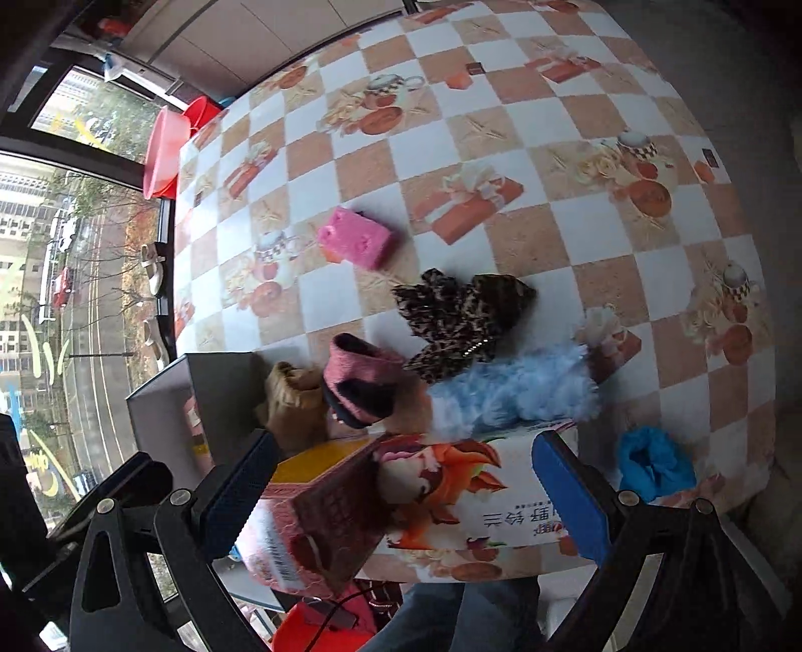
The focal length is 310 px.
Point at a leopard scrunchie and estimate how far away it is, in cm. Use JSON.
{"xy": [461, 315], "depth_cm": 24.2}
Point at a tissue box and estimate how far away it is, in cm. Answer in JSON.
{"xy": [426, 507], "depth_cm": 20.7}
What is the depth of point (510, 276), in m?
0.235
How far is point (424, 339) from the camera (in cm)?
27.4
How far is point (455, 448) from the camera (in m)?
0.207
